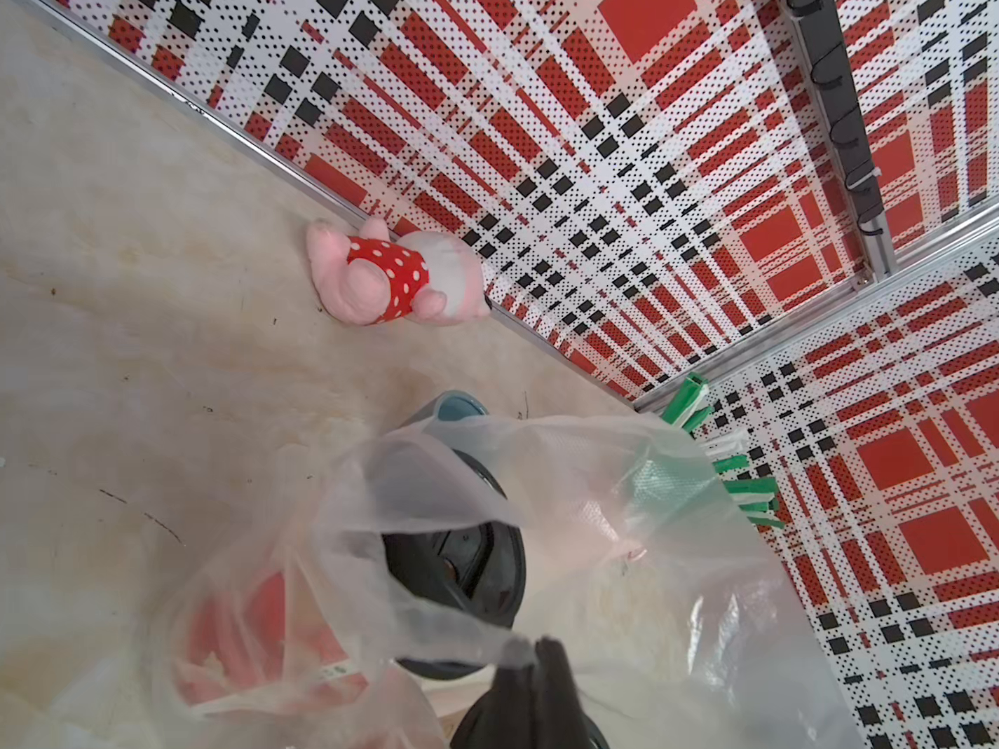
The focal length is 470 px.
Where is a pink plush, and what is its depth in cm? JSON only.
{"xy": [378, 278], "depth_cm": 38.1}
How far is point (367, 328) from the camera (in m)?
0.455
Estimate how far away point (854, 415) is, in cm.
73.1
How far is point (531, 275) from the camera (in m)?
0.703
